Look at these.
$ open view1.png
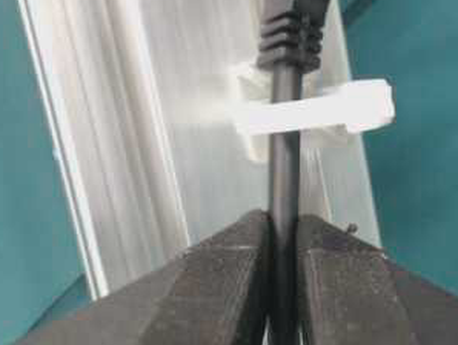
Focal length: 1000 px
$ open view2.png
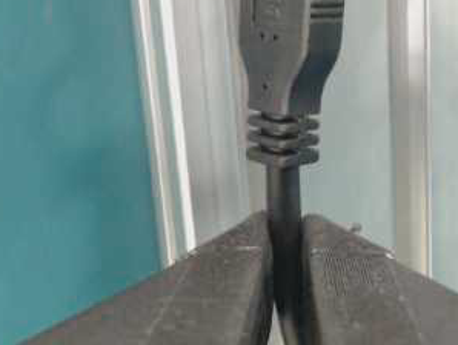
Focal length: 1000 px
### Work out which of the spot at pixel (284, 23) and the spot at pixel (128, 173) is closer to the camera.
The spot at pixel (284, 23).

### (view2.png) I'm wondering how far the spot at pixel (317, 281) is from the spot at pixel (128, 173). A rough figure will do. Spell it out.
Nine centimetres.

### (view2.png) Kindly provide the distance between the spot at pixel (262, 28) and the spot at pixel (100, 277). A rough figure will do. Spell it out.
Nine centimetres.

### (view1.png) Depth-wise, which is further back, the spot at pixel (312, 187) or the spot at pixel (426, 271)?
The spot at pixel (426, 271).

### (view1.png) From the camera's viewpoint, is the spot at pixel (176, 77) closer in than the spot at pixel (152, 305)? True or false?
False.

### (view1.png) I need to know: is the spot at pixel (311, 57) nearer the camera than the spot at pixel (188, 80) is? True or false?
True.

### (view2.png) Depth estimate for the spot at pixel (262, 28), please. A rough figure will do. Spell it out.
Thirteen centimetres.

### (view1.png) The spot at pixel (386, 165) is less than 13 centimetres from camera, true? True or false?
False.

